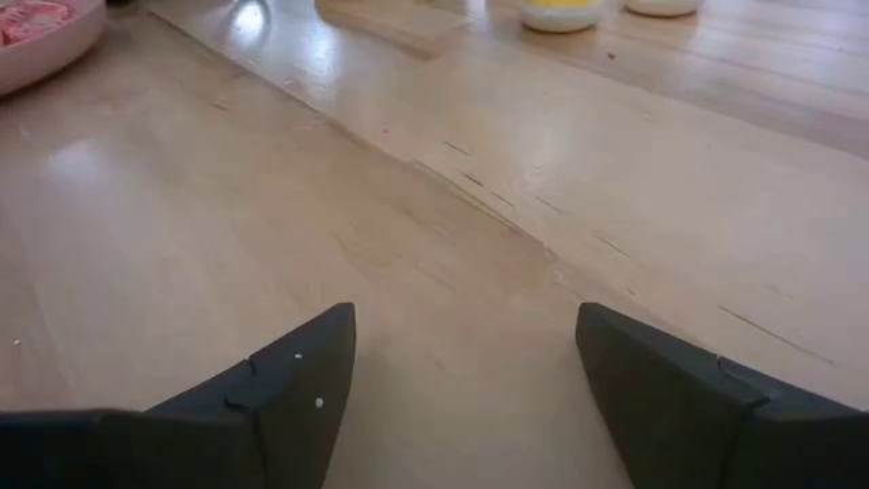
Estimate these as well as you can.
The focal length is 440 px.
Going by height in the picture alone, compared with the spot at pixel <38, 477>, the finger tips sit higher.
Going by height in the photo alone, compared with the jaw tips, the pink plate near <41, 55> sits higher.
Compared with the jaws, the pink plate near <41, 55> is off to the left.
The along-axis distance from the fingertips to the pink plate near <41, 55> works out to 0.183 meters.
